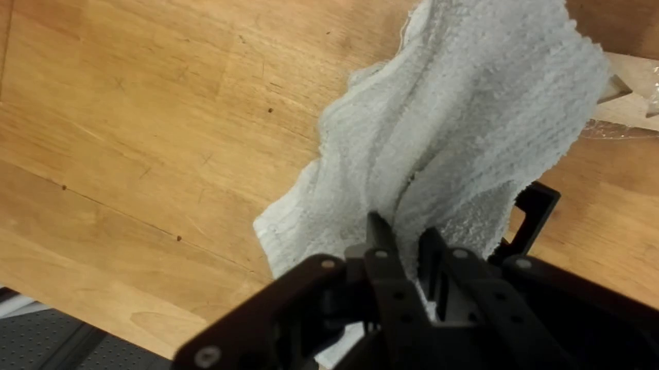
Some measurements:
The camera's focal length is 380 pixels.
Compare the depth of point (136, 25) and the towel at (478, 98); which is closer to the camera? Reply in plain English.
Of point (136, 25) and the towel at (478, 98), the one in front from the camera's view is the towel at (478, 98).
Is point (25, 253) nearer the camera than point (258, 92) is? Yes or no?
No.
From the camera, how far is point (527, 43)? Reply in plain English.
The camera is separated from point (527, 43) by 13.8 cm.
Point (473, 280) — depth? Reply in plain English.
The z-distance from the camera to point (473, 280) is 10.6 cm.
